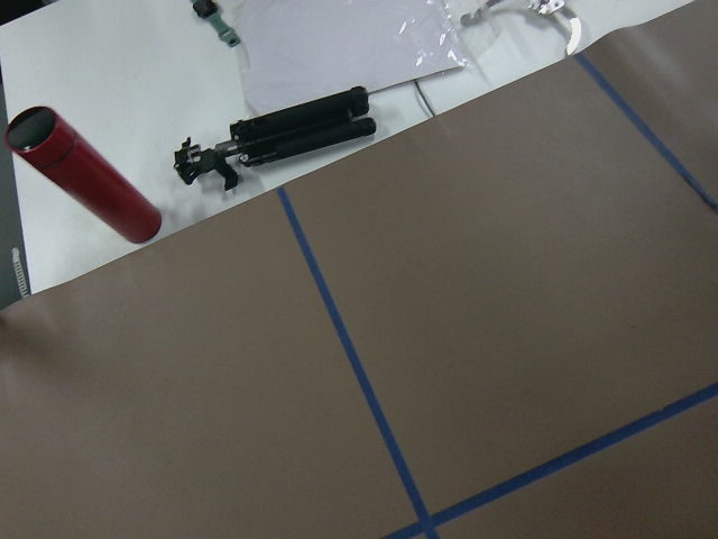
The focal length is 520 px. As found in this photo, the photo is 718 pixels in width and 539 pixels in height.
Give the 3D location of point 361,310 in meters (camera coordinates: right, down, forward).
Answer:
(0.002, 0.040, 0.548)

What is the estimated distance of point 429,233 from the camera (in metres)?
0.571

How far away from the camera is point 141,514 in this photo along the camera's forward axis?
50.2cm

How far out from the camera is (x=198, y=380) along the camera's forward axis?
0.546 metres

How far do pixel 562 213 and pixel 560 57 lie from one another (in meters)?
0.338

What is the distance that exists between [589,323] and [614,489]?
148 mm

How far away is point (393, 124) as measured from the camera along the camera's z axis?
76.5 cm

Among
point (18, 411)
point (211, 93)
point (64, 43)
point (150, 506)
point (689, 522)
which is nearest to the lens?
point (689, 522)

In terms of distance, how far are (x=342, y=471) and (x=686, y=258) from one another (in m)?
0.395

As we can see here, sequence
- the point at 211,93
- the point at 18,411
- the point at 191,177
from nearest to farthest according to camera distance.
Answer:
the point at 18,411 < the point at 191,177 < the point at 211,93

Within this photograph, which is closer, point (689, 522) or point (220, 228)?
point (689, 522)

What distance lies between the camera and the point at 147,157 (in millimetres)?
792

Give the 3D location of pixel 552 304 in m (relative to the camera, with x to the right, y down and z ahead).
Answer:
(0.192, 0.032, 0.519)

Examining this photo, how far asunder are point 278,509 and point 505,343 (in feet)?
0.874

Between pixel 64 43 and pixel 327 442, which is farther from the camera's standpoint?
pixel 64 43

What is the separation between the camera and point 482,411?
0.490 meters

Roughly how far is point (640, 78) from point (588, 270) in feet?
0.844

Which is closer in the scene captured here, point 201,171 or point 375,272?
point 375,272

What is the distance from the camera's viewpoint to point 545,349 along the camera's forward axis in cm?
50.3

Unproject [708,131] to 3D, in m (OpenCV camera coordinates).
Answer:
(0.381, -0.154, 0.567)

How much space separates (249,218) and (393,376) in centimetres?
25.3

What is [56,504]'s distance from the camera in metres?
0.519

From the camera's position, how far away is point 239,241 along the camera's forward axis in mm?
604
